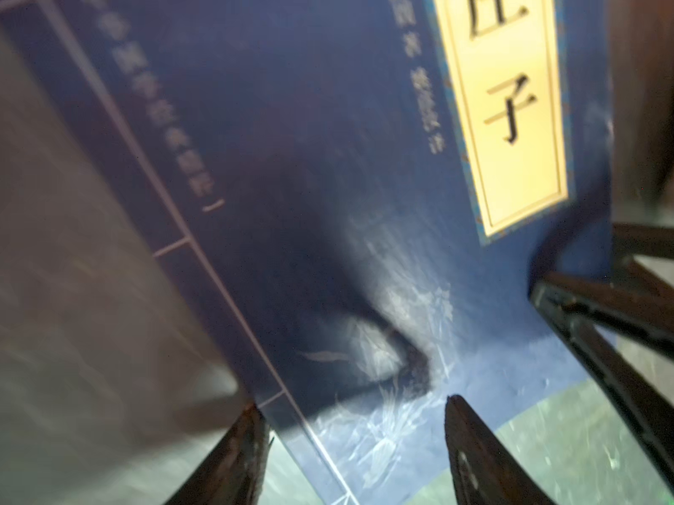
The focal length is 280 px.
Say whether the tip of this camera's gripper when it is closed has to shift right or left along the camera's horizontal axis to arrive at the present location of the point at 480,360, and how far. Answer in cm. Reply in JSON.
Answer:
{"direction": "right", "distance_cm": 5.0}

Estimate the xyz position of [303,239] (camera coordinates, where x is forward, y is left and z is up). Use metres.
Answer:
(0.082, 0.009, 0.004)

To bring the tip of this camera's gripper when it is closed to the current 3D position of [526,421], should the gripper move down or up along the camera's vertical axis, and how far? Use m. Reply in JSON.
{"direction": "down", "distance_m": 0.028}

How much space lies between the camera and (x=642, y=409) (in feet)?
0.262

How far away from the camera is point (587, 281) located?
9.1 centimetres

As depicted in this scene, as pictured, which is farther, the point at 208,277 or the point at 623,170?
the point at 623,170

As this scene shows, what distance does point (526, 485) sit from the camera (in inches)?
2.27

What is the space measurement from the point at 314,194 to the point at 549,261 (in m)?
0.092

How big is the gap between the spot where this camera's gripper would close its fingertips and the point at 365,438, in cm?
1.9

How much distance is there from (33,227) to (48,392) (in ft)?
0.140

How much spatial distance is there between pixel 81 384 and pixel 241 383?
4.2cm

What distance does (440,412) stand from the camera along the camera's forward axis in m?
0.112

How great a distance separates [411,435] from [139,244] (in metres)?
0.112

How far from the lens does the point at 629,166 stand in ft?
0.364

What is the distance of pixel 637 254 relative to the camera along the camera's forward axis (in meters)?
0.100

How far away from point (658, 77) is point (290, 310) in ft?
0.542

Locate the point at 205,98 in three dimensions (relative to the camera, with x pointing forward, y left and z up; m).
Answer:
(0.066, 0.029, 0.033)

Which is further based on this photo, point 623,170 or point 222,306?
point 623,170

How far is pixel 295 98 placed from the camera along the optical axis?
0.224ft

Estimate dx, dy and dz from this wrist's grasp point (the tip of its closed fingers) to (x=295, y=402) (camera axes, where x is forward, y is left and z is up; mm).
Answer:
(1, 21, 3)

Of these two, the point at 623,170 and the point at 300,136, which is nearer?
the point at 300,136

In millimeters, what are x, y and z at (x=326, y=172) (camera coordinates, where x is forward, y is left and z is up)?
(76, 3, 20)

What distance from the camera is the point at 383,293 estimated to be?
0.093m

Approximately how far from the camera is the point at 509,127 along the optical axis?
81 mm

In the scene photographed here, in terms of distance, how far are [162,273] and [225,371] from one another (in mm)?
34
